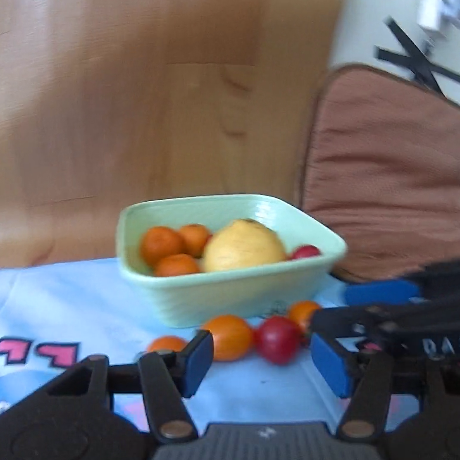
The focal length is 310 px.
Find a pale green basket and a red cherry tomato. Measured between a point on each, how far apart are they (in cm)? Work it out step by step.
Pale green basket: at (182, 301), depth ≈ 19.0 cm
Red cherry tomato: at (311, 252), depth ≈ 22.9 cm
Gap in the image plane ≈ 9.3 cm
Depth gap = 22.9 - 19.0 = 3.9 cm
Distance = √(gap in the image plane² + depth gap²) = √(9.3² + 3.9²) = 10.1 cm
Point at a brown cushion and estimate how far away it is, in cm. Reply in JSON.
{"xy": [393, 156], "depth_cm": 37.5}
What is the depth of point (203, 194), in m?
0.350
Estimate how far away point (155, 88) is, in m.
0.255
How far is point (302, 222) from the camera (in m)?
0.294
